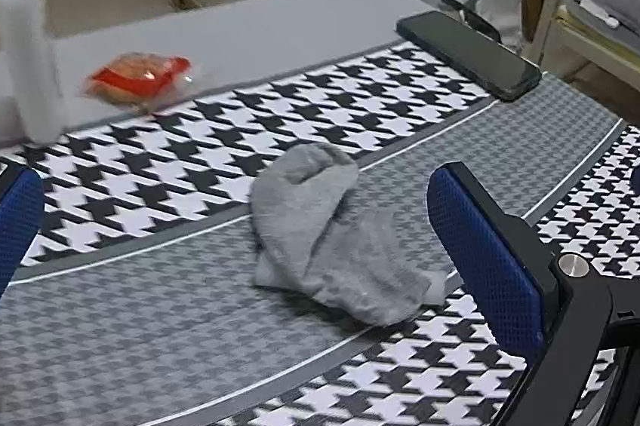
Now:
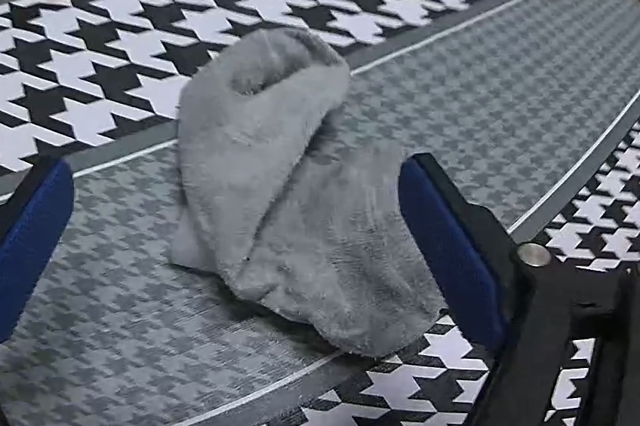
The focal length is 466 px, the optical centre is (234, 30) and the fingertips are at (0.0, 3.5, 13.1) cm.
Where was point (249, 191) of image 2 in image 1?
[304, 232]
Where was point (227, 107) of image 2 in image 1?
[283, 191]
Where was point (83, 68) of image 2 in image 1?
[177, 172]
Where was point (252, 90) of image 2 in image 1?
[298, 181]
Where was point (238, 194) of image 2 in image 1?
[298, 235]
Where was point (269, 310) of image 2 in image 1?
[318, 304]
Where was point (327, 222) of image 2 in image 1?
[350, 252]
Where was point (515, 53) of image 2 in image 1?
[477, 149]
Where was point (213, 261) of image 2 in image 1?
[285, 274]
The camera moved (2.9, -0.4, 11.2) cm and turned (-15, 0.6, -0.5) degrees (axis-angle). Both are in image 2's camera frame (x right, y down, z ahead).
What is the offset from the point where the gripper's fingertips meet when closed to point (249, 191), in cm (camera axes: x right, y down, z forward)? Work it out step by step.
Match in image 1: (304, 232)
Lens distortion: too large to triangulate
Estimated depth ≈ 14.0 cm
Right of the camera ≈ 0.5 cm
Down from the camera ≈ 5.0 cm
Offset = (right, down, depth) − fingertips = (0.5, 5.0, 14.0) − (0.0, 3.5, 13.1) = (0.5, 1.5, 0.9) cm
If I closed now, would that point be between the fingertips? maybe
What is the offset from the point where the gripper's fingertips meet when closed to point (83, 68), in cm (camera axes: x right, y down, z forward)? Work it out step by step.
Match in image 1: (177, 172)
Lens distortion: small
Corrected for the turn = (177, 172) rotated by (15, -0.6, 0.5) degrees = (174, 45)
Shift in x = 174 − 83 = 91 px
Pixels from centre = 174 − 234 = -60 px
Depth = (focal length × move right − pixels from centre × move ahead) ÷ shift = (466 × 2.9 − (-60) × 11.2) ÷ 91 = (1351.4 − (-672)) ÷ 91 = 2023.4 ÷ 91 = 22.2 cm
Right of the camera ≈ -7.5 cm
Down from the camera ≈ 1.9 cm
Offset = (right, down, depth) − fingertips = (-7.5, 1.9, 22.2) − (0.0, 3.5, 13.1) = (-7.5, -1.6, 9.1) cm
If I closed now, would that point be between the fingertips? no
